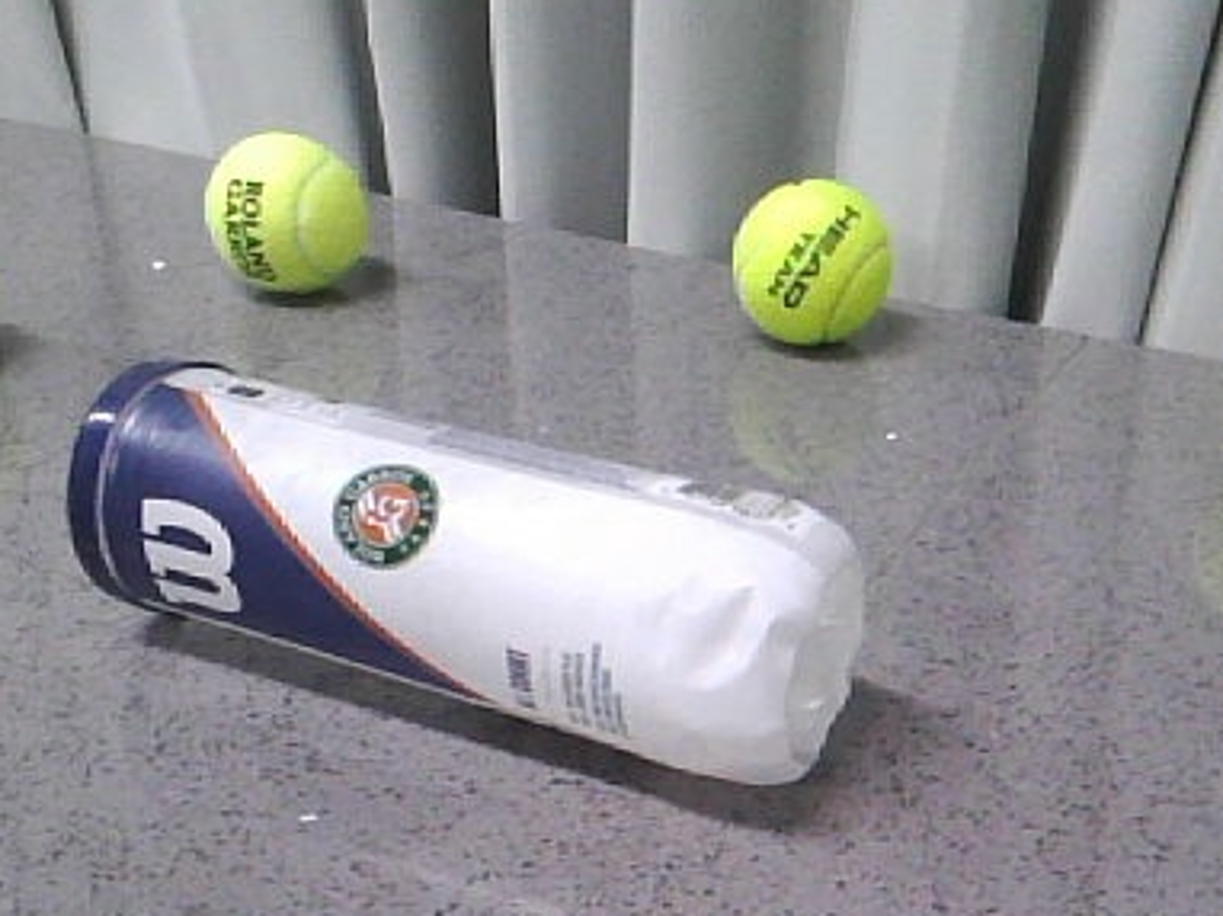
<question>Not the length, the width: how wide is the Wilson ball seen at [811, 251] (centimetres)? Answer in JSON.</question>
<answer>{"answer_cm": 6.4}</answer>
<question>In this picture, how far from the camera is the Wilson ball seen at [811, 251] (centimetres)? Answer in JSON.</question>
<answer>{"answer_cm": 63.3}</answer>
